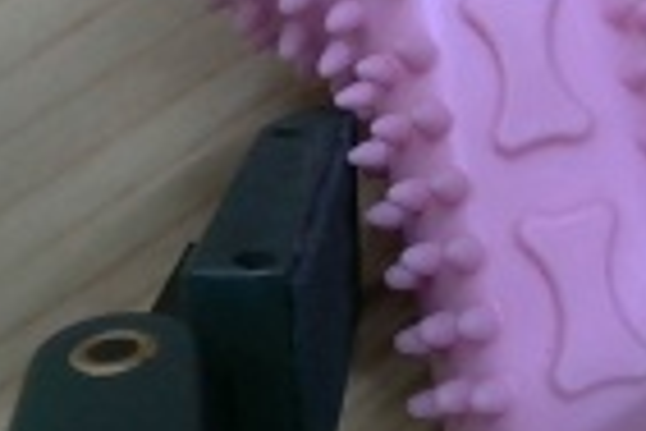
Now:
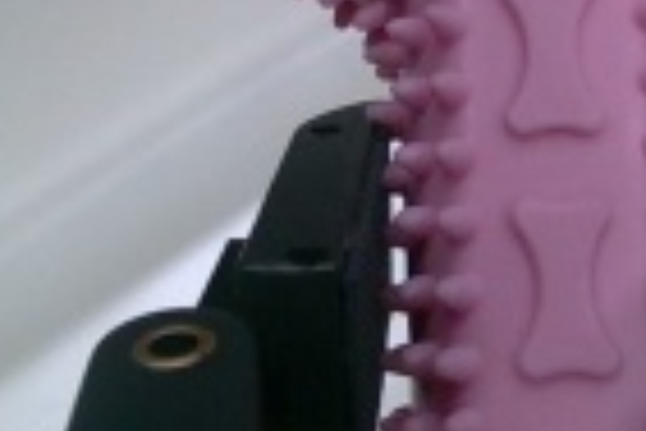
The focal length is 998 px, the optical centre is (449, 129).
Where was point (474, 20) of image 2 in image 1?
moved
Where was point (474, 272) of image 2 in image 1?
moved
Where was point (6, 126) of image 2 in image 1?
out of view
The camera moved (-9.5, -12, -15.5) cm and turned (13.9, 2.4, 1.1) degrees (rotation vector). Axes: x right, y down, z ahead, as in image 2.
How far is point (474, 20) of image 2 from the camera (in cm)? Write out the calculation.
Same point in image 1: it moved, so can't triangulate
Estimated depth ≈ 8.4 cm
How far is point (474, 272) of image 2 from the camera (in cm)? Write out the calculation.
Same point in image 1: it moved, so can't triangulate
Estimated depth ≈ 7.8 cm
